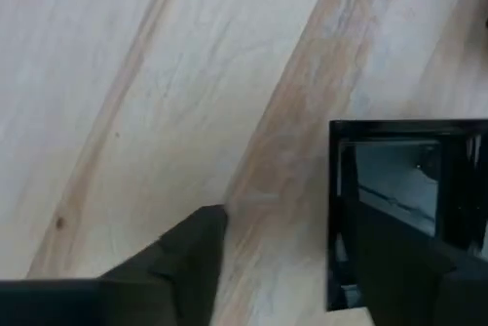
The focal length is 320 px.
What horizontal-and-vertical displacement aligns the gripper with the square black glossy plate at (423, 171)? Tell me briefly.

Move 4.7cm right and 1.5cm up.

